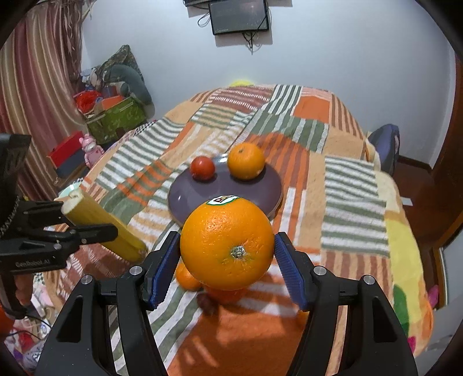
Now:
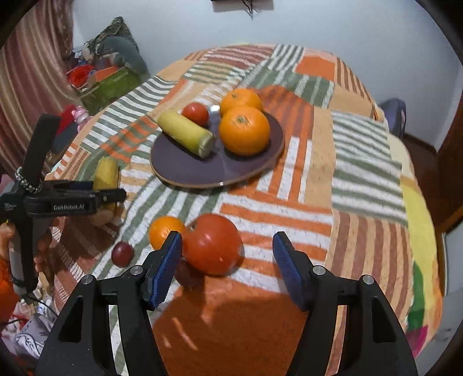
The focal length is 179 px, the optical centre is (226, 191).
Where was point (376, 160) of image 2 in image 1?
[362, 202]
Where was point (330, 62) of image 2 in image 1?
[325, 100]
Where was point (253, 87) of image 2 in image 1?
[255, 133]
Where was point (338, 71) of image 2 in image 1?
[332, 110]
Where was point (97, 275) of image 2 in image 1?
hidden
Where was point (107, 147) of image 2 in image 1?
[124, 188]
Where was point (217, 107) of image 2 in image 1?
[223, 158]
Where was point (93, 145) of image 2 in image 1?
[107, 182]
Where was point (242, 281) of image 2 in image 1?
[249, 308]
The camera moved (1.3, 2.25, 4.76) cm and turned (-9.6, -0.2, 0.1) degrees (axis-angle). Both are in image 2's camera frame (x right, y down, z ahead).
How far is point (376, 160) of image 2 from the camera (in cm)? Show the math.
In image 1: (362, 202)
Lens distortion: too large to triangulate
Estimated depth ~ 18.5 cm
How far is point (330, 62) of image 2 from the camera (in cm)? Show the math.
In image 1: (325, 100)
Lens distortion: too large to triangulate
Estimated depth ~ 39.8 cm
